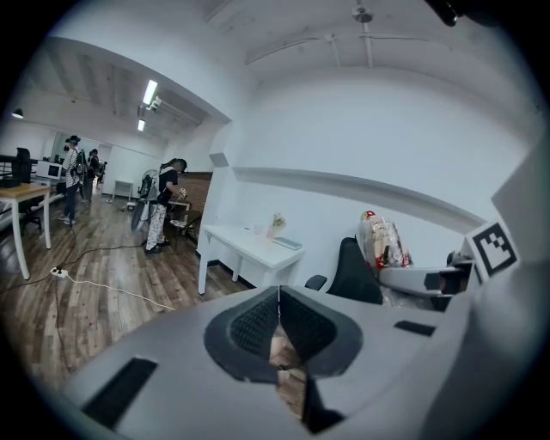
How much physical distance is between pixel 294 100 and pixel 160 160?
19.614 ft

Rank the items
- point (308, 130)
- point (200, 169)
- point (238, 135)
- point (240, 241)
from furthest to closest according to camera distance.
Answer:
point (200, 169) → point (238, 135) → point (308, 130) → point (240, 241)

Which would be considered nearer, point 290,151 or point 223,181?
point 290,151

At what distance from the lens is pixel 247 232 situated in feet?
4.420

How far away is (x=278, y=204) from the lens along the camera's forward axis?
1.412 meters

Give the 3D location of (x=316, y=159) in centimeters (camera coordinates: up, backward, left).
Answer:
(54.3, -106.6, -36.8)

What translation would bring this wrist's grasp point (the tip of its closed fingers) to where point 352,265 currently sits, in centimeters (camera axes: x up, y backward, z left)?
(-29.8, -76.3, -58.1)

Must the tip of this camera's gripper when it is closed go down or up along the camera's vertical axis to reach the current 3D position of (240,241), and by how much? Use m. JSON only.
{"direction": "down", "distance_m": 0.110}

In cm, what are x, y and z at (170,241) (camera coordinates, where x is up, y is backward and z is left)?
(-40.9, -209.6, 203.3)

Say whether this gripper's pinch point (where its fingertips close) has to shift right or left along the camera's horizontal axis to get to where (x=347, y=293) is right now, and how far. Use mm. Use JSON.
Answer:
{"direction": "right", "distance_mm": 535}

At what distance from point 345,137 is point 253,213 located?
1.270 meters

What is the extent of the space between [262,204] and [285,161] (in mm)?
564

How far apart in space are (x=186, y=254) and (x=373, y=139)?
2.784 metres

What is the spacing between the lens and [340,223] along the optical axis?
1.073 meters

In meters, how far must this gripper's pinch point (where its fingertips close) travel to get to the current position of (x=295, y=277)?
1.270

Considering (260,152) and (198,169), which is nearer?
(260,152)

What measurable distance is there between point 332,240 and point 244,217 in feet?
3.610

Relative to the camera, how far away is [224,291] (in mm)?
1344

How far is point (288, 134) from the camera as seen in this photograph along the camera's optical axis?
1.236 m

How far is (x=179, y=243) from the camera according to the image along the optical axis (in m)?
2.129

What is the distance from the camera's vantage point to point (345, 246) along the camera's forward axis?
926 mm

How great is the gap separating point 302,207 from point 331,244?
0.446 m

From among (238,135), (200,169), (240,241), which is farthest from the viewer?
(200,169)

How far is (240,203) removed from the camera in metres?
1.732

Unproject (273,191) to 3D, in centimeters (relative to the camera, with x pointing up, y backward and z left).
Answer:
(33.1, -146.1, 2.0)

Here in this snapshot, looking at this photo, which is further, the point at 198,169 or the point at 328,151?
the point at 198,169

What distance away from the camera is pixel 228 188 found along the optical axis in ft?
5.603
